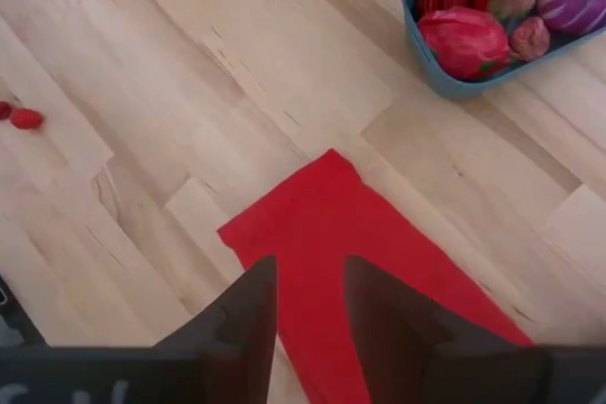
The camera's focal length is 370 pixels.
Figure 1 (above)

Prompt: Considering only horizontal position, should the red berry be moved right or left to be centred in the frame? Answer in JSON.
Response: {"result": "right"}

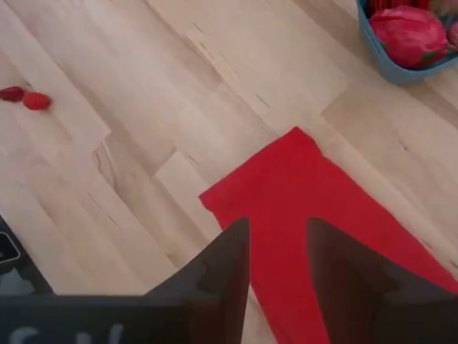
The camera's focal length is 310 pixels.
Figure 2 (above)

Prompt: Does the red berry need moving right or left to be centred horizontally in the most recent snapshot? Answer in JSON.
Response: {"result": "right"}

